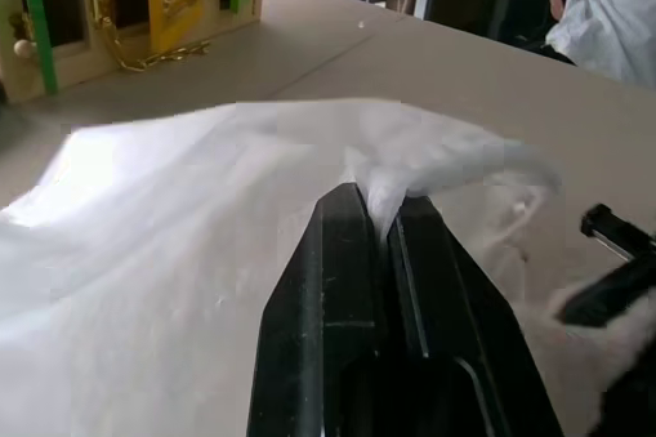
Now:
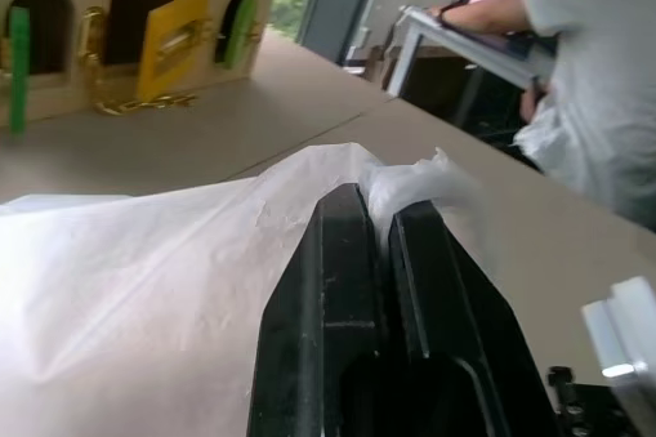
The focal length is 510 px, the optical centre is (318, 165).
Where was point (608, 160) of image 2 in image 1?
[646, 42]
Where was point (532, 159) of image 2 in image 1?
[564, 54]
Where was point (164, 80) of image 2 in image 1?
[175, 31]
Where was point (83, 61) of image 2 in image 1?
[99, 25]
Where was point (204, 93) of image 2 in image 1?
[218, 41]
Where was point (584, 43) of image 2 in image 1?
out of view
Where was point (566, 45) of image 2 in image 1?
out of view
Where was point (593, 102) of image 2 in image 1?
out of view
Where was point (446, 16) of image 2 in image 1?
out of view
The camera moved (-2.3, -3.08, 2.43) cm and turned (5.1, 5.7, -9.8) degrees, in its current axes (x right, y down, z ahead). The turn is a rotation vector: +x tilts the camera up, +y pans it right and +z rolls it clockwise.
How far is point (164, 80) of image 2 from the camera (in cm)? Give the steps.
Same point in image 1: (175, 31)
Lens distortion: small
With the camera's turn undone = (175, 31) rotated by (-5.1, -5.7, 9.8) degrees = (144, 48)
Disparity in y = 48 - 80 = -32 px
Pixels from centre = 48 - 165 = -117 px
Depth = (focal length × move down - pixels from centre × move ahead) / disparity = (510 × (-3.08) - (-117) × 2.43) / (-32) = (-1570.8 - (-284.31)) / (-32) = -1286.49 / (-32) = 40.2 cm
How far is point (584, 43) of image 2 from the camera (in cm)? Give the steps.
Same point in image 1: out of view, so can't triangulate
Depth ≈ 103.5 cm
